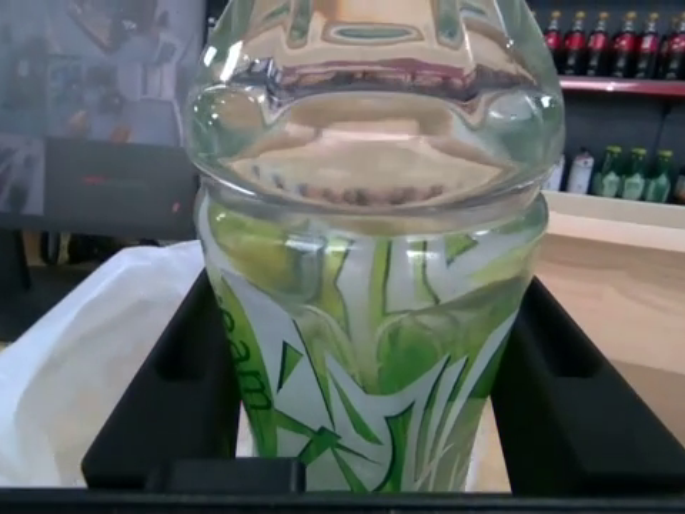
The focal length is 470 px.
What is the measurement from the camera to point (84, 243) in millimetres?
674

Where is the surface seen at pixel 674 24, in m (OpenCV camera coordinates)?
(1.077, -0.755, 1.561)

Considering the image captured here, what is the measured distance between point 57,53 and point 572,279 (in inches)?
24.32

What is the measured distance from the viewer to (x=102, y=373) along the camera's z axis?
0.325 m

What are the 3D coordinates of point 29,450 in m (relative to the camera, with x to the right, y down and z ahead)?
(-0.161, 0.100, 0.235)

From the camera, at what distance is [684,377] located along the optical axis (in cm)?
53.0

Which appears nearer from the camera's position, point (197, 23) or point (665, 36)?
point (197, 23)

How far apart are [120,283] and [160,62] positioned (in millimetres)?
304

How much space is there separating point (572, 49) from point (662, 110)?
1.268 ft

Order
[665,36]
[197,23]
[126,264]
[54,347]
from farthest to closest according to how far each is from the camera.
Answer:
[665,36] → [197,23] → [126,264] → [54,347]

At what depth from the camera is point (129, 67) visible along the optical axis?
1.619ft

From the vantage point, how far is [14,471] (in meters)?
0.222

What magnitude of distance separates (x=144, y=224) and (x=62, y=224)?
9.2cm

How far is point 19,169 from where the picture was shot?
0.499 meters

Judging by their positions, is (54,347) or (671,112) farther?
(671,112)

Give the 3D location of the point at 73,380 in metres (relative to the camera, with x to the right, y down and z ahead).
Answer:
(-0.170, 0.078, 0.290)

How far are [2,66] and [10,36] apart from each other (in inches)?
1.29

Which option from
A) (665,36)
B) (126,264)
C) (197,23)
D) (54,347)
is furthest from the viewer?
(665,36)

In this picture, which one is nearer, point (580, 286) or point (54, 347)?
point (54, 347)

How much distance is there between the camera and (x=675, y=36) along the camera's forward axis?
154.7 cm

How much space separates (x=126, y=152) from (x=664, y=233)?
20.77 inches

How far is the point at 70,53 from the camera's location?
0.490 m

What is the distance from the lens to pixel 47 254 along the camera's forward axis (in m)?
0.660
